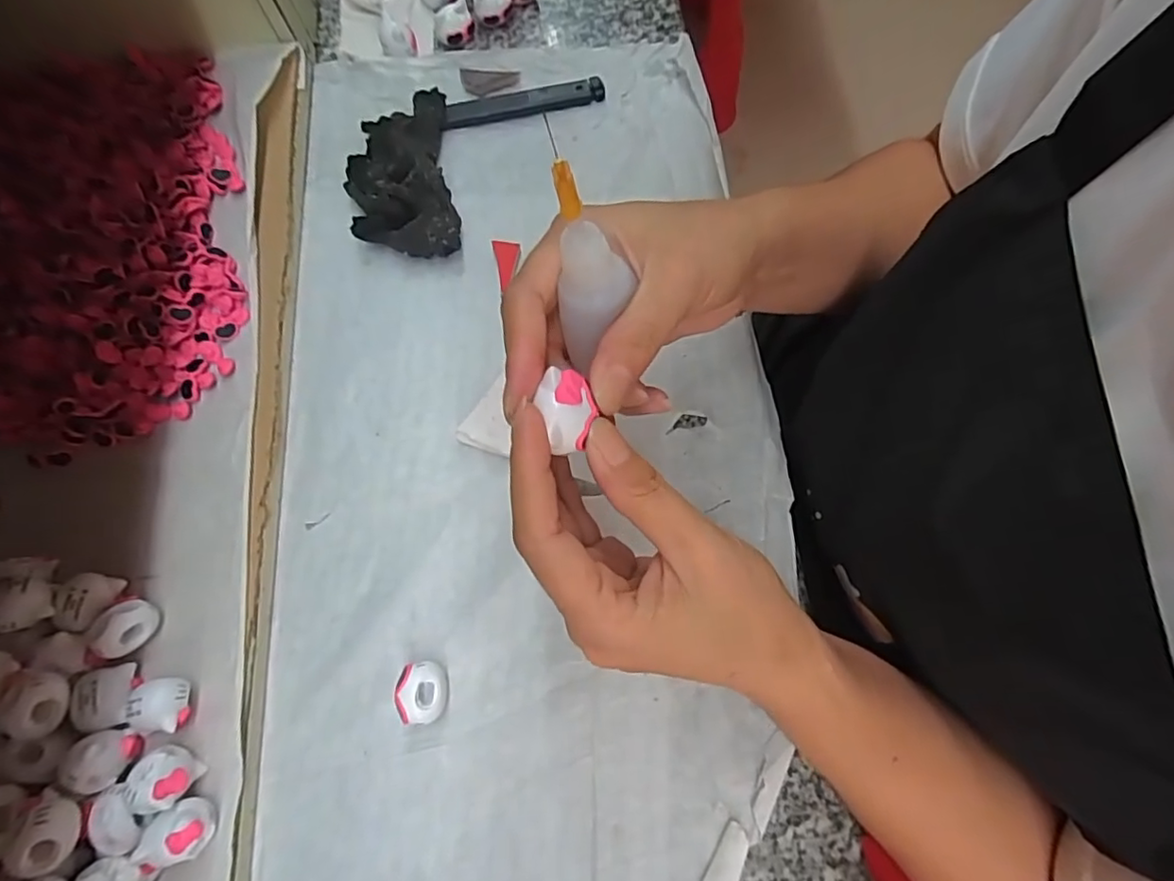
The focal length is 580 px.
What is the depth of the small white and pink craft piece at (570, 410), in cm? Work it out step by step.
Opposite edges: (552, 366), (582, 451)
Real size: about 2.8 cm
Size in pixels = sqrt((582 - 552)^2 + (451 - 366)^2) = 90 px
Distance = focal length * real size / size in pixels = 580 * 2.8 / 90 = 18.0 cm
